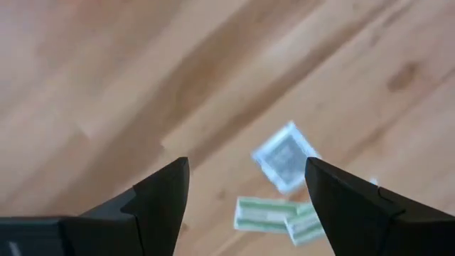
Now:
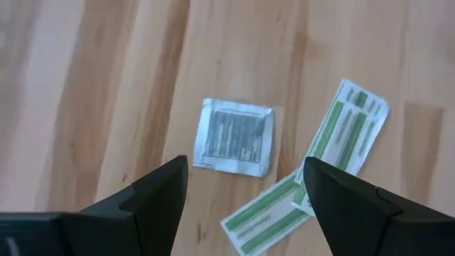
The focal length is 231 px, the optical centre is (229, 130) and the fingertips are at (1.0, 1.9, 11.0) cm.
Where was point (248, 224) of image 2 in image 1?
[252, 210]
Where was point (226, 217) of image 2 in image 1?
[243, 197]
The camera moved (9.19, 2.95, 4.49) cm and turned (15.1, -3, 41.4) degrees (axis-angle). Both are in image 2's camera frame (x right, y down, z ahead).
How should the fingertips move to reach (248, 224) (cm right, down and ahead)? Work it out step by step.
Match in image 1: (252, 210)
Lens distortion: small
With the camera's turn undone = (252, 210) rotated by (-15.1, 3, -41.4) degrees = (343, 236)
Parallax in x = 343 - 248 = 95 px
Pixels from centre = 343 - 229 = 114 px
Depth = (focal length * move right - pixels from centre * move ahead) / parallax = (231 * 9.19 - 114 * 4.49) / 95 = (2122.89 - 511.86) / 95 = 1611.03 / 95 = 17.0 cm
Right of the camera = (x - centre x) * depth / focal length = (248 - 229) * 17.0 / 231 = 1.4 cm
Down from the camera = (y - centre y) * depth / focal length = (224 - 130) * 17.0 / 231 = 6.9 cm
From the fingertips = (right, down, depth) - fingertips = (1.4, 6.9, 17.0) - (1.0, 1.9, 11.0) = (0.4, 5.0, 6.0) cm
Would the fingertips close on that exact spot? no
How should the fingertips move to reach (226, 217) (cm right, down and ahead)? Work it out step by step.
Match in image 1: (243, 197)
Lens distortion: small
With the camera's turn undone = (243, 197) rotated by (-15.1, 3, -41.4) degrees = (325, 230)
Parallax in x = 325 - 226 = 99 px
Pixels from centre = 325 - 229 = 96 px
Depth = (focal length * move right - pixels from centre * move ahead) / parallax = (231 * 9.19 - 96 * 4.49) / 99 = (2122.89 - 431.04) / 99 = 1691.85 / 99 = 17.1 cm
Right of the camera = (x - centre x) * depth / focal length = (226 - 229) * 17.1 / 231 = -0.2 cm
Down from the camera = (y - centre y) * depth / focal length = (217 - 130) * 17.1 / 231 = 6.4 cm
From the fingertips = (right, down, depth) - fingertips = (-0.2, 6.4, 17.1) - (1.0, 1.9, 11.0) = (-1.2, 4.5, 6.1) cm
Would the fingertips close on that exact spot? no
